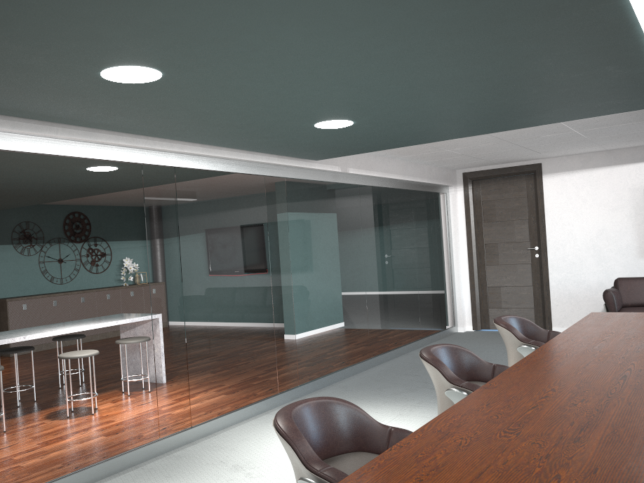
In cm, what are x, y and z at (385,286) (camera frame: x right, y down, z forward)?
(69, 49, 674)

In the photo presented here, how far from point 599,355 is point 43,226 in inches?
355

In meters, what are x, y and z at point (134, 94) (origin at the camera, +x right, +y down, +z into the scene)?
(-0.88, -0.68, 2.91)

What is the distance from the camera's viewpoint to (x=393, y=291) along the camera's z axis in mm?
6882

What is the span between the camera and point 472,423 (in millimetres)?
1871

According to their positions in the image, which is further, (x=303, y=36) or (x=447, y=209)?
(x=447, y=209)

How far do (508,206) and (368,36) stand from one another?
20.5 feet

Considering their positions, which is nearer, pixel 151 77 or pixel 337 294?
pixel 151 77

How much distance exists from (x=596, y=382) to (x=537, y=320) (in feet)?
19.6

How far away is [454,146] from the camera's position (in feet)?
20.6

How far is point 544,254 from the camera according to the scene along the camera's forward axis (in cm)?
786

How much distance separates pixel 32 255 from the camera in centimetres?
957

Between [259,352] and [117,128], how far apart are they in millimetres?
2102

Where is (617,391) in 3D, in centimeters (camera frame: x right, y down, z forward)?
(101, 51, 212)

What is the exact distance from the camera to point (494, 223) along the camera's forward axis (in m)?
8.24

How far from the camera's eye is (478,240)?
8.37 metres

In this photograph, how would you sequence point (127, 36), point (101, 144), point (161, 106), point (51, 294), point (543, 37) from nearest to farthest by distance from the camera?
1. point (127, 36)
2. point (543, 37)
3. point (161, 106)
4. point (101, 144)
5. point (51, 294)

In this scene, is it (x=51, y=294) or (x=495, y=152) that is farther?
(x=51, y=294)

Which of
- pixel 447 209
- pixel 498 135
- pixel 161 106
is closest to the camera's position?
pixel 161 106

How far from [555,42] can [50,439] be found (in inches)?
164

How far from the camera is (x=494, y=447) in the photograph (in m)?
1.64

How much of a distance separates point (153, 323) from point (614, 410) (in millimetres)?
2910

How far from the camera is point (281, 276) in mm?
5192
